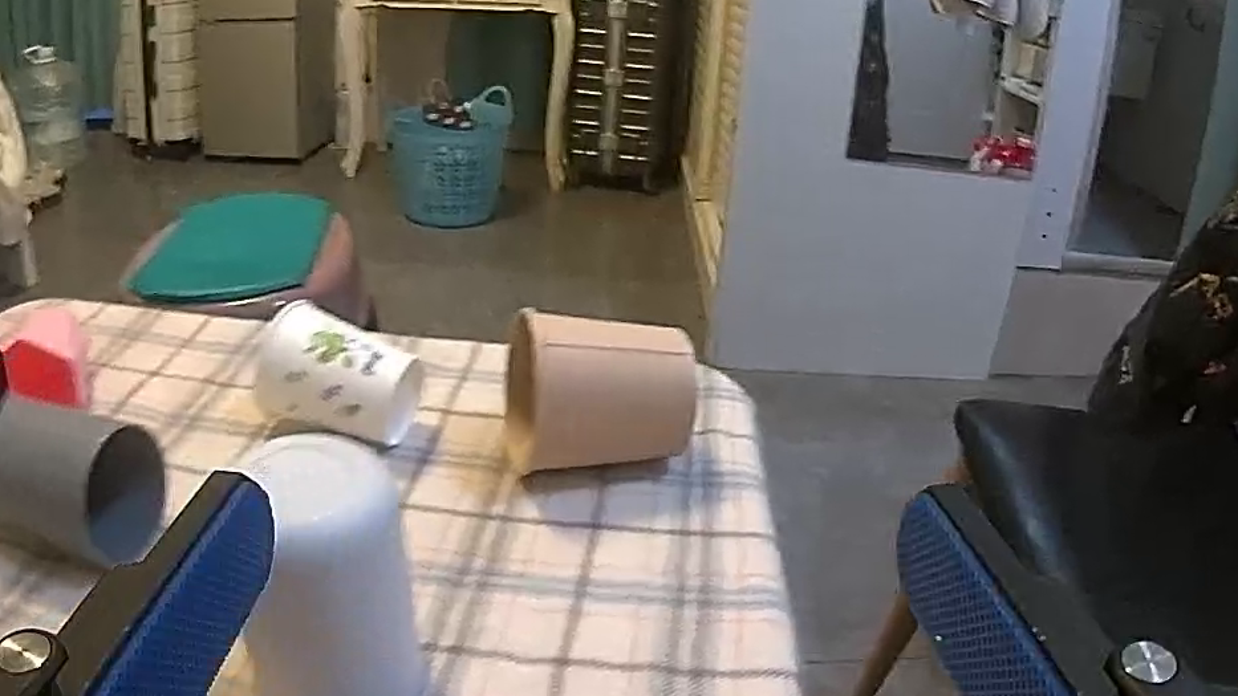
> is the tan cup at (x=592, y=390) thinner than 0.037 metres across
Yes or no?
No
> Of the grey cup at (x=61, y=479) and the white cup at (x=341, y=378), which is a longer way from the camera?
The white cup
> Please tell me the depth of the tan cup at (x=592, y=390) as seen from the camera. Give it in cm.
About 39.9 centimetres
